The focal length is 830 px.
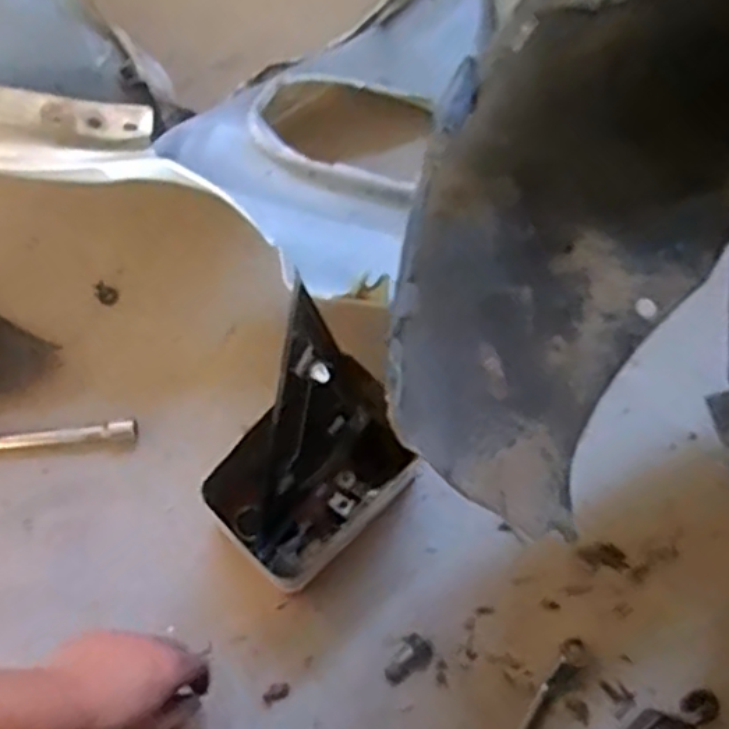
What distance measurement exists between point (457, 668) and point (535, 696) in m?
0.06

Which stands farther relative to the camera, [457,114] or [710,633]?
[710,633]

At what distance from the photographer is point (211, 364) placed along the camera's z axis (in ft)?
2.55

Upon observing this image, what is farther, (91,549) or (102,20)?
(102,20)

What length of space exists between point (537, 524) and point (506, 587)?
267 millimetres

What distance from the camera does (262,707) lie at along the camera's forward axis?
671mm

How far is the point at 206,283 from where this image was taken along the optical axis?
2.653ft

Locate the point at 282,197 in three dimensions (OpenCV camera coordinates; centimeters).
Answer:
(-7.4, -14.8, 73.0)

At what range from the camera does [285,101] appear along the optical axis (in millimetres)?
875

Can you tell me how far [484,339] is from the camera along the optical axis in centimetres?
47.2

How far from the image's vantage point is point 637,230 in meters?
0.51

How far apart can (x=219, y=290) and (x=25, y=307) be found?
0.20 metres

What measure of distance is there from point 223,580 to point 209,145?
0.38m

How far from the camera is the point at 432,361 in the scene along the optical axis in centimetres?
45.1

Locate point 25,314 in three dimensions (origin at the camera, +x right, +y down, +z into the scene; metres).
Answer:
(-0.346, -0.051, 0.813)

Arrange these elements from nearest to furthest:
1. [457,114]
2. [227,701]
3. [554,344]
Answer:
[457,114]
[554,344]
[227,701]

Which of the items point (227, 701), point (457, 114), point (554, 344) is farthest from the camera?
point (227, 701)

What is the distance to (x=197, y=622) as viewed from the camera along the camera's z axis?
696 mm

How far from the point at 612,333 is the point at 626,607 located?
1.079 feet

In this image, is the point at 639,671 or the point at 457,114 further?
the point at 639,671

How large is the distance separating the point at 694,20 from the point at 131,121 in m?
0.40

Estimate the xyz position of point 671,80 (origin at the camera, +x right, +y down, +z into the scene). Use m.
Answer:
(0.188, -0.176, 0.535)

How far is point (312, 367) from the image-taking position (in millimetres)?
627
